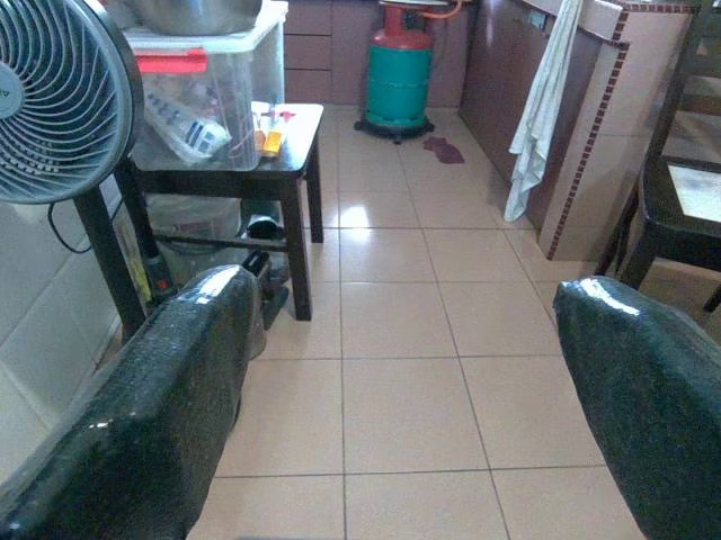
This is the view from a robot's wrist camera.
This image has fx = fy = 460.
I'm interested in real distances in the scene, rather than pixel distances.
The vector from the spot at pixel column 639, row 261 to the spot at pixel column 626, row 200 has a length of 0.431 m.
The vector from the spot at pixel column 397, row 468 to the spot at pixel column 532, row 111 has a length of 0.987 m.
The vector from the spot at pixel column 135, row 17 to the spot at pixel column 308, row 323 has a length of 0.706 m.
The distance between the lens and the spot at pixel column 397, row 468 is 0.836 m.
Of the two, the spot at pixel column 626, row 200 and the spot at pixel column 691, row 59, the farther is the spot at pixel column 626, row 200.
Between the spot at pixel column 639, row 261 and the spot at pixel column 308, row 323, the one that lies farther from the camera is the spot at pixel column 308, row 323.
